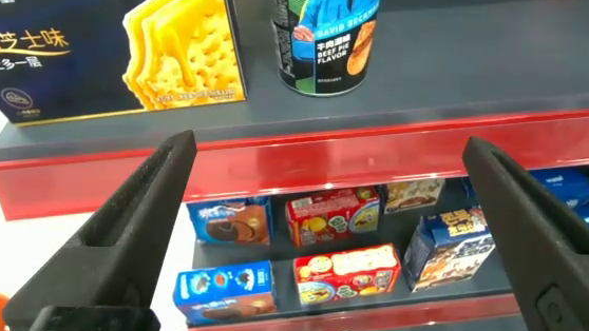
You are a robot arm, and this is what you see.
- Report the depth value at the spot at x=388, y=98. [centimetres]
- Approx. 23.4 centimetres
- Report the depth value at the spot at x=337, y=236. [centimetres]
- Approx. 56.9 centimetres
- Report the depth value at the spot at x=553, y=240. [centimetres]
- Approx. 7.9 centimetres
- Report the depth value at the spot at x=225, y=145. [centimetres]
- Approx. 22.0 centimetres
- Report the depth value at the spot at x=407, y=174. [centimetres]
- Approx. 24.2 centimetres
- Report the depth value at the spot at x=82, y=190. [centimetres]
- Approx. 22.8 centimetres
